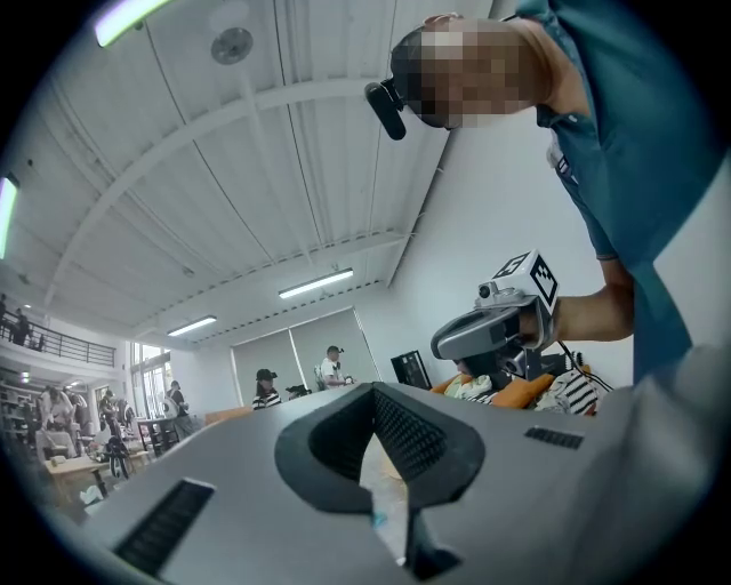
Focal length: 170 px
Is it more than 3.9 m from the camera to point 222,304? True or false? False
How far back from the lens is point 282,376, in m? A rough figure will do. 3.67 m
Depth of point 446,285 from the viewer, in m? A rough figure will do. 2.34 m
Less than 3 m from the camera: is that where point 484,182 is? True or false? True
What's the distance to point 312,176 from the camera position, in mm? 1366 mm
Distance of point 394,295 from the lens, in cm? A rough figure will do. 433 cm
